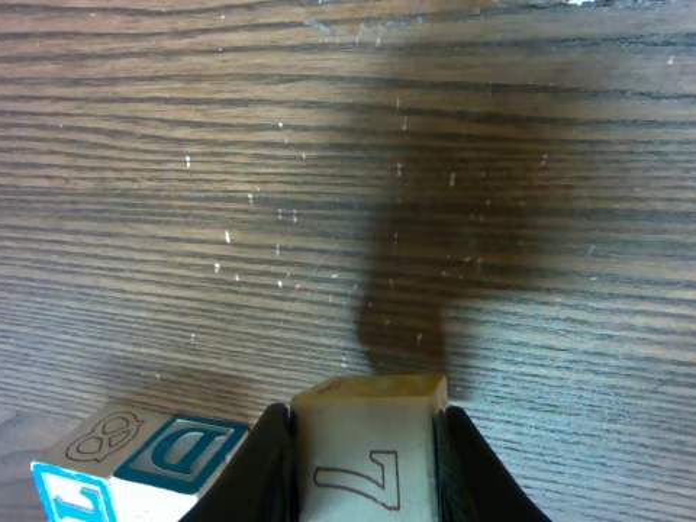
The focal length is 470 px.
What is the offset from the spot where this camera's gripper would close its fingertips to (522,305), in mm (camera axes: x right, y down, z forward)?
(36, -24, 18)

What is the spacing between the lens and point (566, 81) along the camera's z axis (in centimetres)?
9.4

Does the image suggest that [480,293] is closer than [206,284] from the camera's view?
Yes

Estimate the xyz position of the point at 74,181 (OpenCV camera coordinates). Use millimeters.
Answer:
(-82, -24, 147)

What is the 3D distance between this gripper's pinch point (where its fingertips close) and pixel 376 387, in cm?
0.9

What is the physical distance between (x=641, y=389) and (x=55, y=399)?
0.20 m

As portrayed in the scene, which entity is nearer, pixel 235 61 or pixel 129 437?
pixel 235 61

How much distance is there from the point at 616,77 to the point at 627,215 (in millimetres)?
29

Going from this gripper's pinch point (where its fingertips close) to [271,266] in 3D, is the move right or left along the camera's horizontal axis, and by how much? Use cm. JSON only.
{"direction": "left", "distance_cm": 2.8}

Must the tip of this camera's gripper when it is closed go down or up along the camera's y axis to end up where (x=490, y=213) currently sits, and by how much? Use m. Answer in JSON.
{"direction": "up", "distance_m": 0.045}

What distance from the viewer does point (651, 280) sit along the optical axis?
0.10m

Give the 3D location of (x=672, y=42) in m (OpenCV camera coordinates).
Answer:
(0.063, -0.042, 0.085)

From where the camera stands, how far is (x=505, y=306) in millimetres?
114

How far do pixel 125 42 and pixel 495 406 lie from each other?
0.449ft

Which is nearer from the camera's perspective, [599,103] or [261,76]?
[599,103]

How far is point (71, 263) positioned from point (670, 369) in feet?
0.58

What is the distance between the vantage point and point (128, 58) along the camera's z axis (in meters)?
0.13

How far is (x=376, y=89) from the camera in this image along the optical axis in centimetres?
10.8

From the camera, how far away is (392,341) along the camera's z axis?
0.13m

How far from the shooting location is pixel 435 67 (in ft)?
0.33

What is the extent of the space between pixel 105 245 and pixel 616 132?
14.6 cm

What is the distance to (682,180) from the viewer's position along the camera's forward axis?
3.63 inches

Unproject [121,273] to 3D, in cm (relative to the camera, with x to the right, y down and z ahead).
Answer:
(-7.1, 0.4, 15.4)

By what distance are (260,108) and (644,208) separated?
0.303 ft

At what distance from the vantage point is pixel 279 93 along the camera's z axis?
0.12 meters

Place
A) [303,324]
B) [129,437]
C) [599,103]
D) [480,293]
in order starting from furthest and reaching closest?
[129,437]
[303,324]
[480,293]
[599,103]

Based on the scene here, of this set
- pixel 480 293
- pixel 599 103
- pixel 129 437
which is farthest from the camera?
pixel 129 437
